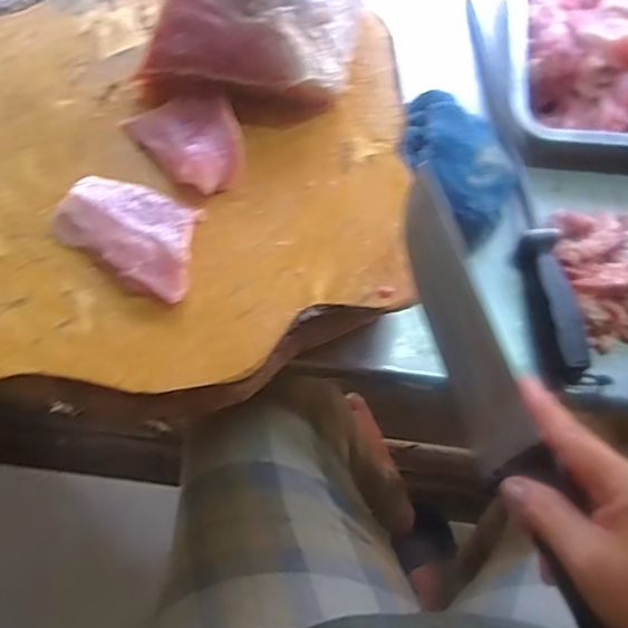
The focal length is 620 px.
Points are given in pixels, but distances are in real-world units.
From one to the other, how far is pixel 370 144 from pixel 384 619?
368 millimetres

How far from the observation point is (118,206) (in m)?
0.439

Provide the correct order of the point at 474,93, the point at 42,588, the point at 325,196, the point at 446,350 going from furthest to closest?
the point at 42,588 → the point at 474,93 → the point at 325,196 → the point at 446,350

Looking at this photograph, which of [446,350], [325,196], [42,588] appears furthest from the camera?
[42,588]

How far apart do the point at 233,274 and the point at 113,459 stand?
2.648ft

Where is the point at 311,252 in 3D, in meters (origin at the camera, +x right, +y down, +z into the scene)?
(-0.002, -0.045, 0.451)

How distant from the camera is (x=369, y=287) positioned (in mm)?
442

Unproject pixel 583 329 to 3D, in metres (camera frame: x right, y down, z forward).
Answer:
(0.229, 0.013, 0.526)

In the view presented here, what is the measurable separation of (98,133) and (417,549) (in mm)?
872

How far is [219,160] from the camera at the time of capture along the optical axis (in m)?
0.450

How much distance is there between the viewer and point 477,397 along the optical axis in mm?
386

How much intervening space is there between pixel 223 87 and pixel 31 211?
0.553 ft

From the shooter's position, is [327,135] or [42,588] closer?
[327,135]

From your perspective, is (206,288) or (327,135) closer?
(206,288)

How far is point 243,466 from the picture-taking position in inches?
20.59

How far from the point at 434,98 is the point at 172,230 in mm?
298

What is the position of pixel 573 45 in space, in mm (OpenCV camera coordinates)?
(243, -252, 575)

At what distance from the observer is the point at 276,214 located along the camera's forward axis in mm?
461

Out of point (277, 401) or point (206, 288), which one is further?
point (277, 401)

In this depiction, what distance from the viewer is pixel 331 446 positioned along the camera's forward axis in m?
0.579

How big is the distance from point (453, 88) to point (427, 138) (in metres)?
0.123

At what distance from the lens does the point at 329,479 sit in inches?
21.55

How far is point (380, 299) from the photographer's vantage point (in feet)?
1.441
